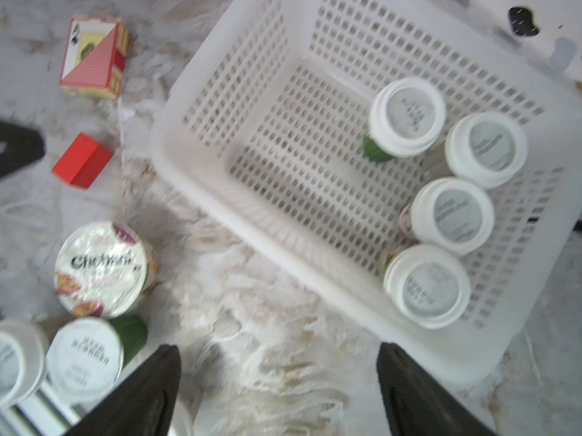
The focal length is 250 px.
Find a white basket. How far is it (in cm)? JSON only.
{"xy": [200, 177], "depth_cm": 22.5}
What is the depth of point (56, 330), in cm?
26.2
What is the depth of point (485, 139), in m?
0.237
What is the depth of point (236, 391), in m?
0.294
